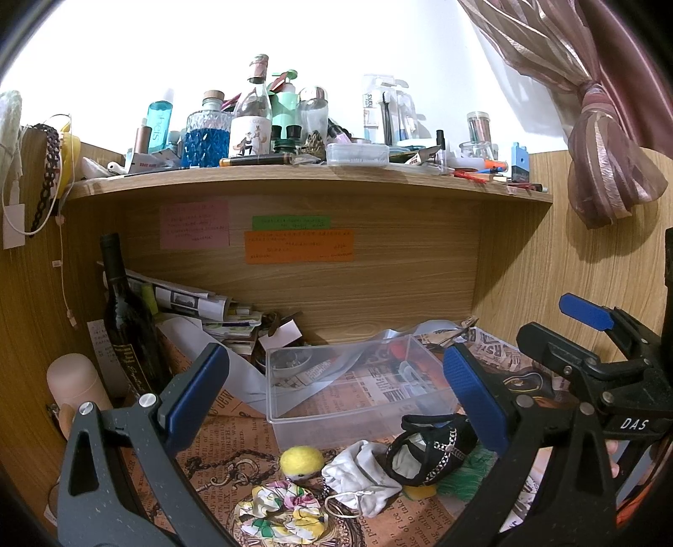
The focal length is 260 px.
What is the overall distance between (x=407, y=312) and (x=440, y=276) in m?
0.110

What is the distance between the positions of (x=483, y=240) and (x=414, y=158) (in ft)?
1.213

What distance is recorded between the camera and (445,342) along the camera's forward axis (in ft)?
1.890

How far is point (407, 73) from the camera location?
1.478 feet

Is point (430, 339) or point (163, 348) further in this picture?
point (430, 339)

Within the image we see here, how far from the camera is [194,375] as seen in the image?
0.078m

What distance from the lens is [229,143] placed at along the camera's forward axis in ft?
0.860

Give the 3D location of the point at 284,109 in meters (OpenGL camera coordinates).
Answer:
(-0.081, 0.256, -0.344)

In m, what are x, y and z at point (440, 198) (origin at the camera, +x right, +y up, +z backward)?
(0.225, 0.158, -0.510)

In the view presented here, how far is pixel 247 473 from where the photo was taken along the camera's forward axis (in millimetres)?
224

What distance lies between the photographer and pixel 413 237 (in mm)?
520

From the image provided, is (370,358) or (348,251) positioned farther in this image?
(348,251)

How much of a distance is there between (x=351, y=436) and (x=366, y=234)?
1.177 ft

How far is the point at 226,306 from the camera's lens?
388 mm

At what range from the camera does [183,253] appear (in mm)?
430

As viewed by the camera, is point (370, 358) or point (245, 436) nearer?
point (245, 436)

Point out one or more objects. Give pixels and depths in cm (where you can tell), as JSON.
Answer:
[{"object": "curtain", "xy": [610, 126]}, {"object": "floral scrunchie", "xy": [280, 511]}, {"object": "cluttered shelf", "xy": [311, 179], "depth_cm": 25.0}, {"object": "dark wine bottle", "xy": [126, 319], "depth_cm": 23.0}, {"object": "clear plastic bin", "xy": [358, 387]}, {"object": "black beaded pouch", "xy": [429, 452], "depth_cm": 18.2}]

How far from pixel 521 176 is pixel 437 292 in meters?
0.320
